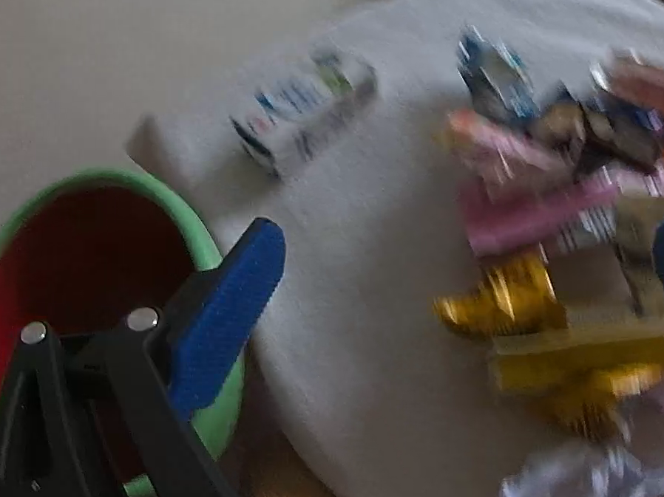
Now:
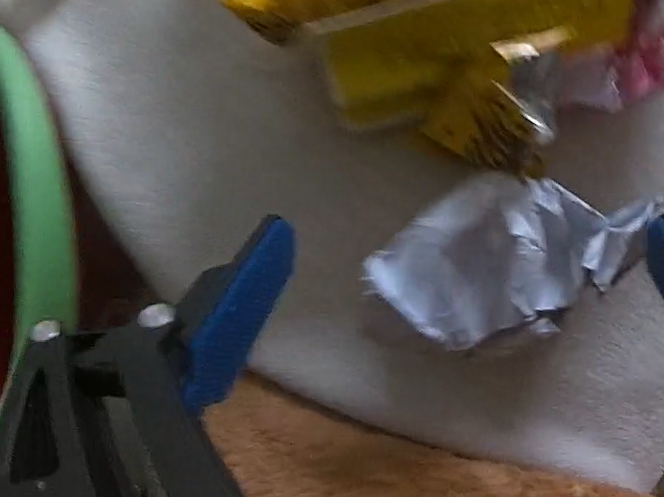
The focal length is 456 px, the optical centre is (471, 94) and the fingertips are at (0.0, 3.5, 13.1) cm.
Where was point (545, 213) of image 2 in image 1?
[615, 478]
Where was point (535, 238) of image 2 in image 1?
[606, 491]
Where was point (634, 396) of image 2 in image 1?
out of view
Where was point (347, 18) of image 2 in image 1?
[516, 341]
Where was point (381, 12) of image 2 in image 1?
[541, 345]
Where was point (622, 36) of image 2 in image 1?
out of view
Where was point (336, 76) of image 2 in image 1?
[500, 373]
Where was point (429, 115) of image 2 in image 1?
[552, 398]
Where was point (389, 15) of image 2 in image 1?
[547, 349]
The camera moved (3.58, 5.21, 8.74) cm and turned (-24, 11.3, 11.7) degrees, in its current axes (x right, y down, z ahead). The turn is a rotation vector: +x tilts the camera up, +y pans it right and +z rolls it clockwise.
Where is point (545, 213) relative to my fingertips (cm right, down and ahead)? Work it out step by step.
Same point in image 1: (615, 478)
Lens distortion: too large to triangulate
Depth by eye: about 14.0 cm
Right of the camera: about 2.4 cm
Down from the camera: about 3.8 cm
From the fingertips = (right, down, depth) - fingertips = (2.4, 3.8, 14.0) - (0.0, 3.5, 13.1) = (2.4, 0.3, 0.9) cm
Is that point where the fingertips would close? maybe
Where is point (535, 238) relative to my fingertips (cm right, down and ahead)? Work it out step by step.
Same point in image 1: (606, 491)
Lens distortion: too large to triangulate
Depth by eye: about 13.5 cm
Right of the camera: about 2.0 cm
Down from the camera: about 4.4 cm
From the fingertips = (right, down, depth) - fingertips = (2.0, 4.4, 13.5) - (0.0, 3.5, 13.1) = (2.0, 0.9, 0.4) cm
Is that point where the fingertips would close? maybe
